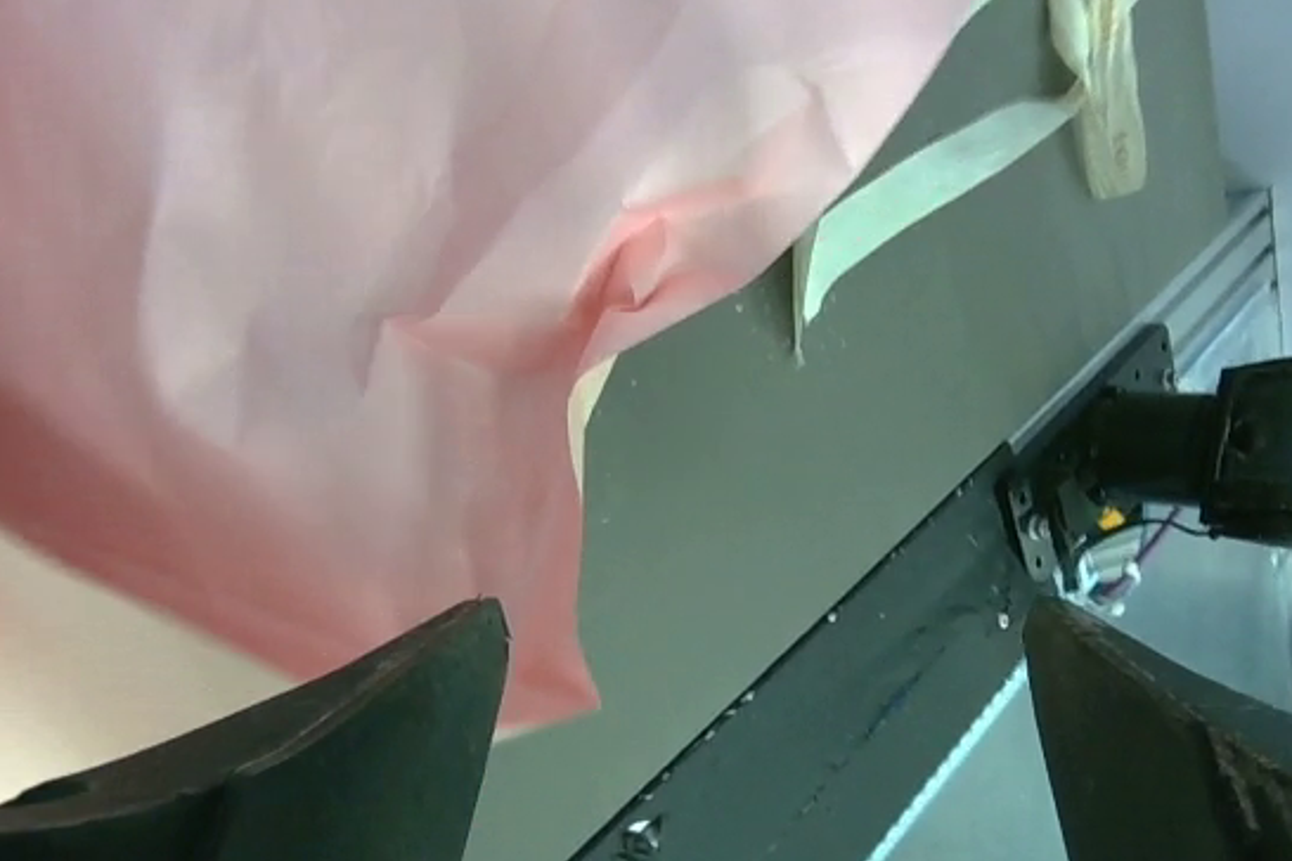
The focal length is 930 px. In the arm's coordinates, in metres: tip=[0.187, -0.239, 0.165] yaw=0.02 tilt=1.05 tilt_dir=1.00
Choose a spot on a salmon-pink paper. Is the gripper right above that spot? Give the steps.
Salmon-pink paper: pixel (334, 195)
Where the gripper would land: (545, 577)
Offset right in the image: about -0.034 m
Offset up in the image: about 0.079 m
Image right, in the arm's axes = (cos(yaw), sin(yaw)) = (cos(0.02), sin(0.02)) = (1.000, 0.020)
Image up, in the arm's axes = (-sin(yaw), cos(yaw)) = (-0.020, 1.000)
Move = offset right * image right + offset up * image up = -0.034 * (1.000, 0.020) + 0.079 * (-0.020, 1.000) = (-0.036, 0.078) m
New position = tip + move = (0.187, -0.239) + (-0.036, 0.078) = (0.151, -0.161) m
Length of the move = sqrt((-0.036)^2 + 0.078^2) = 0.086 m
Lined up (within 0.02 m)? 0.086 >= 0.02, so no
